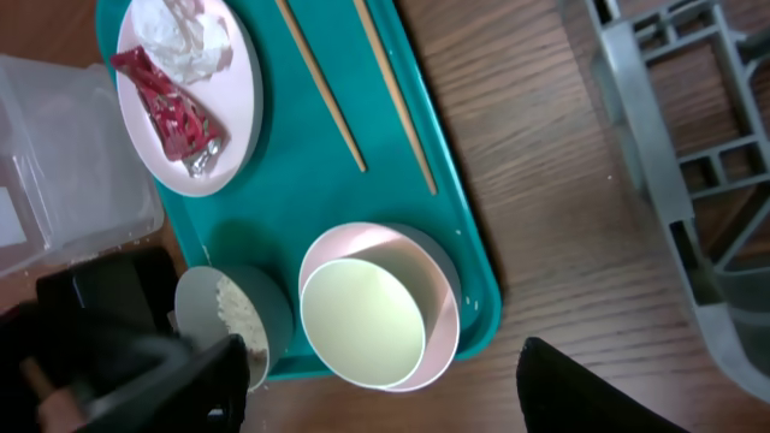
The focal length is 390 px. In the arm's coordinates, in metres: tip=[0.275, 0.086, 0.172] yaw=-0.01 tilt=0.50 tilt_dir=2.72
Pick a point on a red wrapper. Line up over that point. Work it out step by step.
Red wrapper: pixel (185, 130)
Where the gripper would land: (509, 210)
Error right in the image ≈ -0.278 m
Error up in the image ≈ 0.048 m
Image right, in the arm's axes = (cos(yaw), sin(yaw)) = (cos(-0.01), sin(-0.01)) = (1.000, -0.010)
Image up, in the arm's axes = (-sin(yaw), cos(yaw)) = (0.010, 1.000)
Move = error right · image right + error up · image up = -0.278 · (1.000, -0.010) + 0.048 · (0.010, 1.000) = (-0.278, 0.051) m
Target = tip + move = (0.275, 0.086) + (-0.278, 0.051) = (-0.003, 0.137) m
Distance to move = √((-0.278)² + 0.051²) = 0.283 m
Lined up before the move (within 0.02 m)? 0.283 ≥ 0.02, so no
